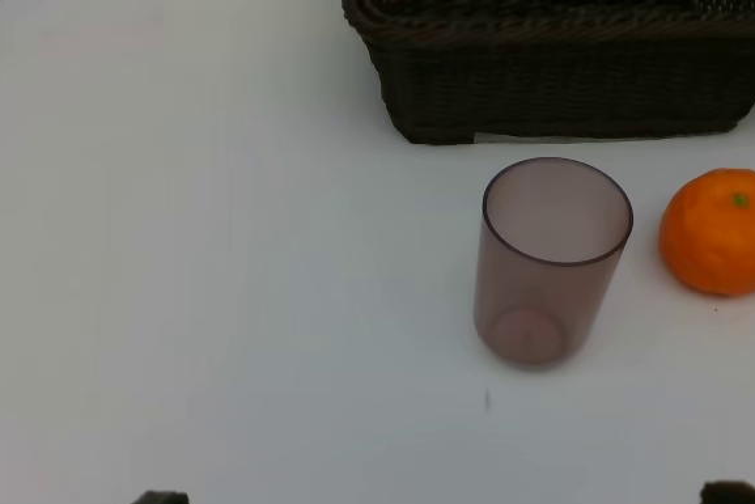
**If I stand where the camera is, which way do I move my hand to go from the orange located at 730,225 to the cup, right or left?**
left

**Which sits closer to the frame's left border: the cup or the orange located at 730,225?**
the cup

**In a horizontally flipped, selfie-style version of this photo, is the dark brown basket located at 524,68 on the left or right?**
left

